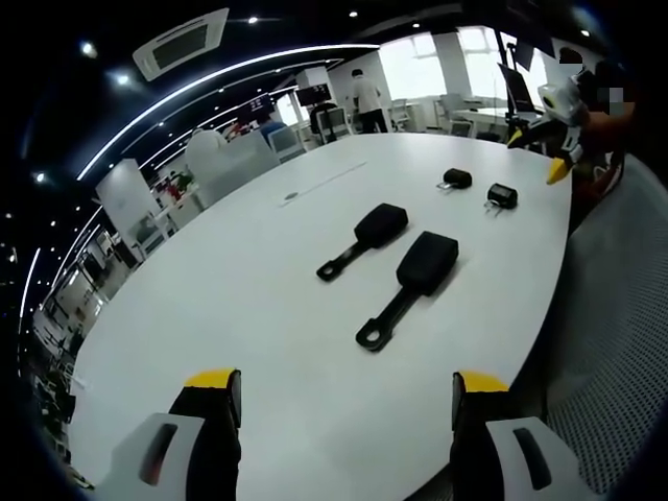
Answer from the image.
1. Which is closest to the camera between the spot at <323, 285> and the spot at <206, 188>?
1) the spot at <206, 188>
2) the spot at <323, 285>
2) the spot at <323, 285>
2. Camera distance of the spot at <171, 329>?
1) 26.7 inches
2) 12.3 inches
2) 12.3 inches
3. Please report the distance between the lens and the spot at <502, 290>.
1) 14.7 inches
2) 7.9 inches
2) 7.9 inches
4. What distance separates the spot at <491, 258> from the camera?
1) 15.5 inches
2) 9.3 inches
2) 9.3 inches
